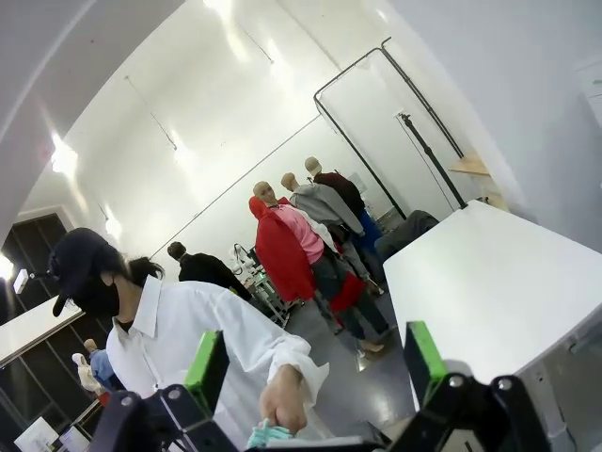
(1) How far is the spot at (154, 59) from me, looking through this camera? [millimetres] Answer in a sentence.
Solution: Along the camera's viewing axis, the spot at (154, 59) is 5049 mm out.
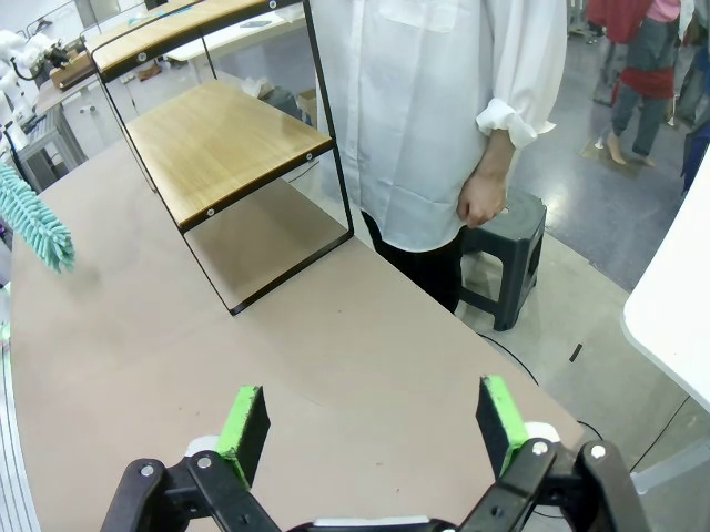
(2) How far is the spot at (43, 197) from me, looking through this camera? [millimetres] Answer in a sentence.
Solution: Along the camera's viewing axis, the spot at (43, 197) is 842 mm out.
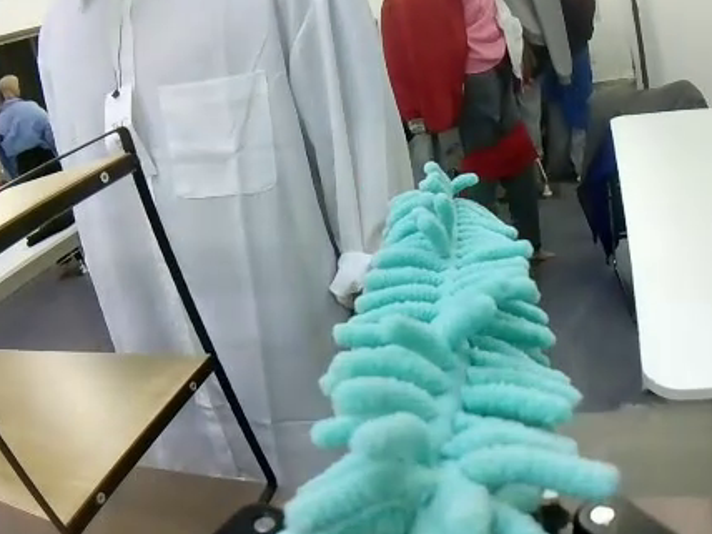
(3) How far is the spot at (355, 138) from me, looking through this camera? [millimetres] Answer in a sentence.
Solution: Along the camera's viewing axis, the spot at (355, 138) is 653 mm out.
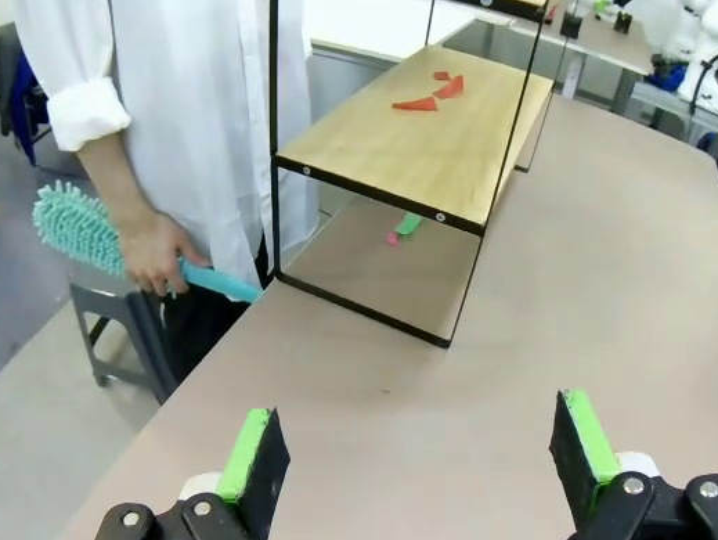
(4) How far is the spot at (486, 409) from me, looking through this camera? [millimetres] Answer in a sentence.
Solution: Along the camera's viewing axis, the spot at (486, 409) is 453 mm out.
